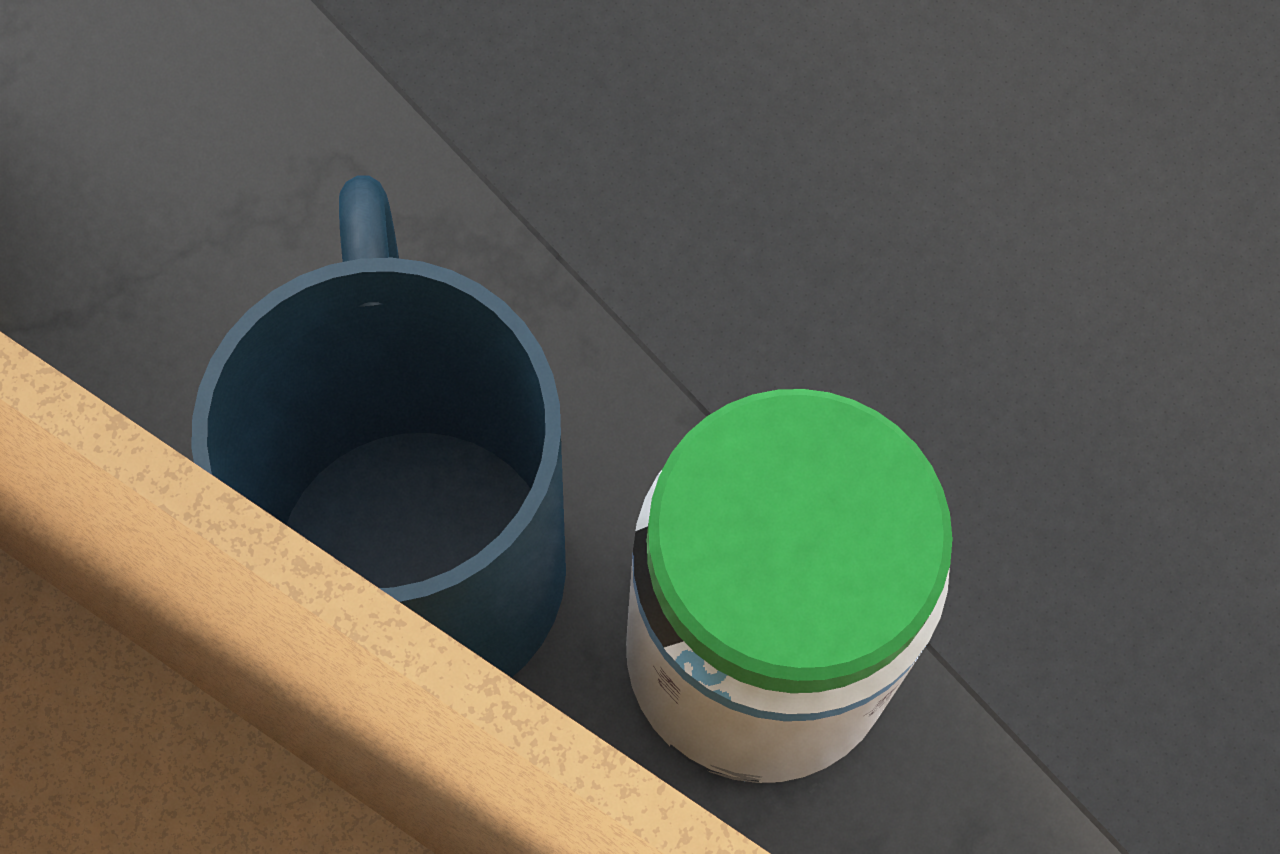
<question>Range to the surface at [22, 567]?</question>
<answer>48.3 cm</answer>
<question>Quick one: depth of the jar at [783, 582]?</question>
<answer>38.2 cm</answer>
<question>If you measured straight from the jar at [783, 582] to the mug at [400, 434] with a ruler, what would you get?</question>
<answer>14.5 cm</answer>
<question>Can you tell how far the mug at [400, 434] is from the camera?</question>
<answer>49.5 cm</answer>
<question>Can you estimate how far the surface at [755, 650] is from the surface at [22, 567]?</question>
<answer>19.9 cm</answer>
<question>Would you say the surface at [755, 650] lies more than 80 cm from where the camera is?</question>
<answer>no</answer>
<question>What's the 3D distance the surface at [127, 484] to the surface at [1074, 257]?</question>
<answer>124.6 cm</answer>
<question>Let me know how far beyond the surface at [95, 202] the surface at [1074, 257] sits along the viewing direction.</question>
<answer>92.5 cm</answer>
